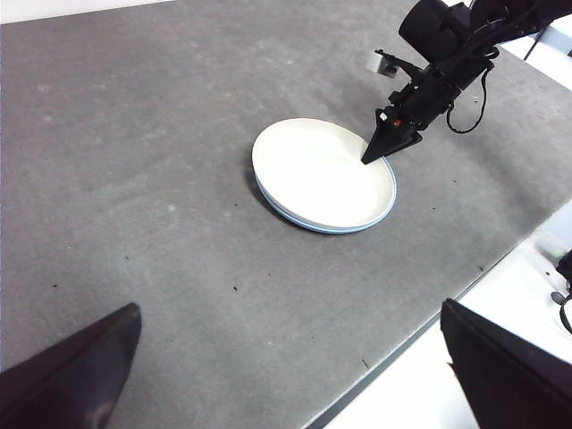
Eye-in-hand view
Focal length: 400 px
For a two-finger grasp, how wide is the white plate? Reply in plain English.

199 mm wide.

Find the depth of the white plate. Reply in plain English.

The depth is 571 mm.

